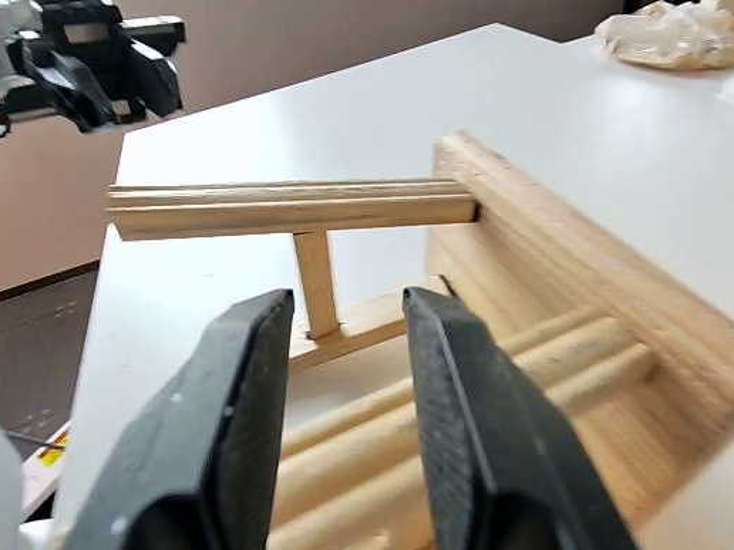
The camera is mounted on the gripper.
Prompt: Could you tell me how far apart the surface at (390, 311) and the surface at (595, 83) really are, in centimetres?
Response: 52.8 centimetres

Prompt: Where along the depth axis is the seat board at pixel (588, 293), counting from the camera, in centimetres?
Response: 16.5 centimetres

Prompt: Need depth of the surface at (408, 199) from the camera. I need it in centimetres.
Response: 21.1 centimetres

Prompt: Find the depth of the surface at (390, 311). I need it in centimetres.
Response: 28.9 centimetres

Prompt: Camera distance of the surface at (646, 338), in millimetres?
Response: 144 millimetres

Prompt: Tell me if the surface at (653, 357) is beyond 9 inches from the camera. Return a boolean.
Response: False

